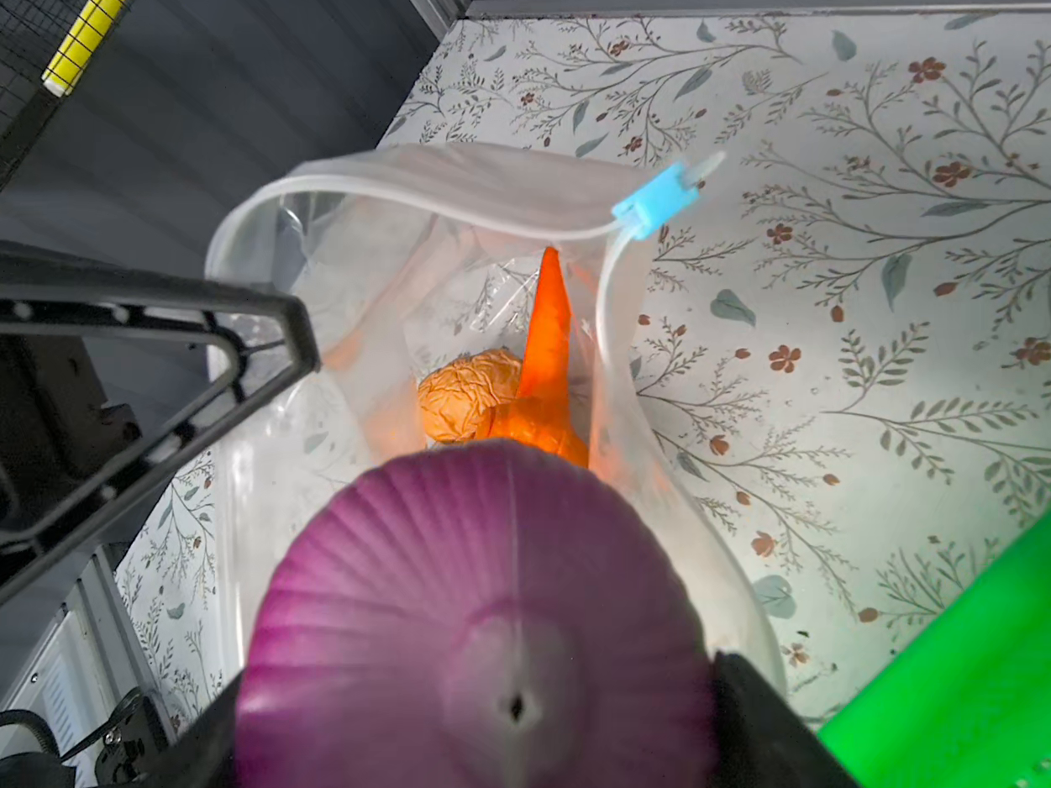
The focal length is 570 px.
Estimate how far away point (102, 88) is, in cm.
51.3
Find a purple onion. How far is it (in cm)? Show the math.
Pixel: (423, 571)
Edges: (248, 660), (708, 660)
Size in the image = 708 - 248 = 460 px
Physical size ≈ 6.2 cm
Depth = focal length · physical size / size in the image = 570 · 6.2 / 460 = 7.7 cm
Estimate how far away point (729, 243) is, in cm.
37.6
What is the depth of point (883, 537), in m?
0.274
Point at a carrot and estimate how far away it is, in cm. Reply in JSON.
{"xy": [549, 345], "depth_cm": 36.6}
